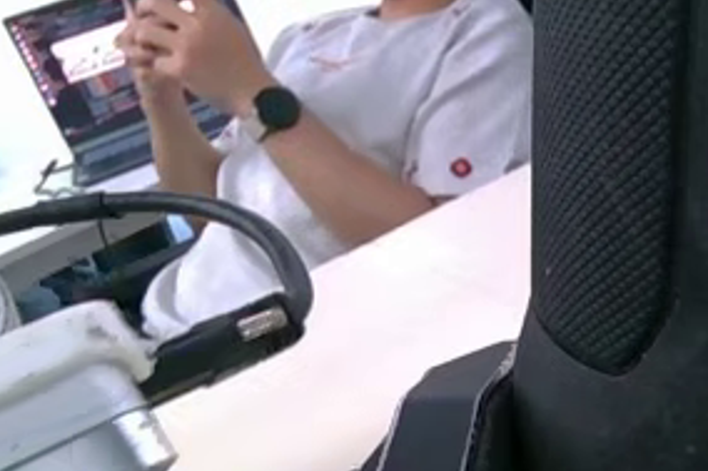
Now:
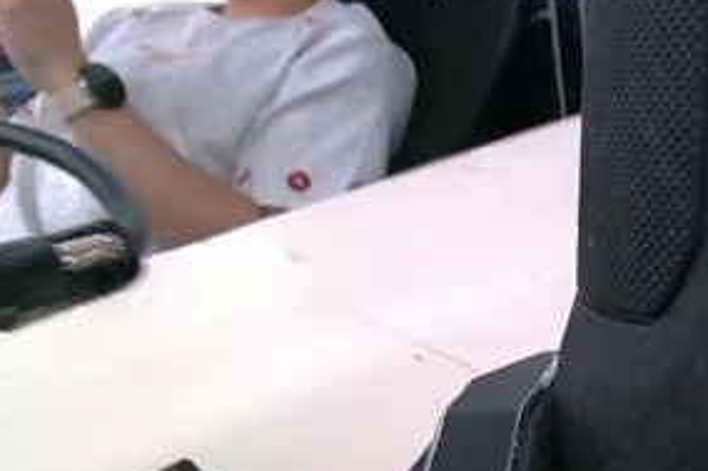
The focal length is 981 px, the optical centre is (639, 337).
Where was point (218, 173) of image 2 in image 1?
[389, 168]
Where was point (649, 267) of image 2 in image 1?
moved
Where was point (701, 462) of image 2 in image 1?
moved
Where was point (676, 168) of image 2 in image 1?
moved
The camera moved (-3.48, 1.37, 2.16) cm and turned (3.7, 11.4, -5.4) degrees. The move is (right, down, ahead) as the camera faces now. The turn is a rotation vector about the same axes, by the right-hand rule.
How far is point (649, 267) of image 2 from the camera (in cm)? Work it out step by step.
In image 1: it moved, so can't triangulate
Depth by eye ~ 7.2 cm
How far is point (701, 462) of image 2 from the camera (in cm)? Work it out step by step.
In image 1: it moved, so can't triangulate
Depth by eye ~ 7.3 cm
